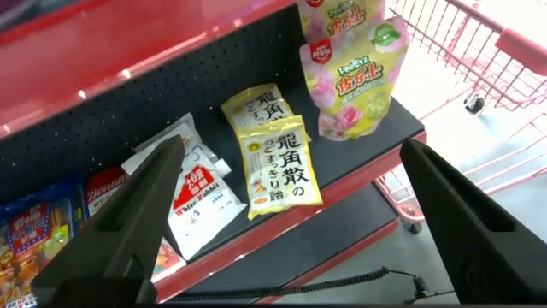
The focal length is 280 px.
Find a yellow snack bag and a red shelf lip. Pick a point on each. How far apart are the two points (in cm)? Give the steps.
Yellow snack bag: at (279, 175), depth ≈ 50.3 cm
Red shelf lip: at (74, 52), depth ≈ 13.5 cm
Offset in the image plane ≈ 13.5 cm
Depth offset = 50.3 - 13.5 = 36.8 cm
Distance = √(offset in the image plane² + depth offset²) = √(13.5² + 36.8²) = 39.2 cm
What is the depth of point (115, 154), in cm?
58.9
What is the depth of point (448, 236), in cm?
9.4
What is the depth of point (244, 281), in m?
0.827
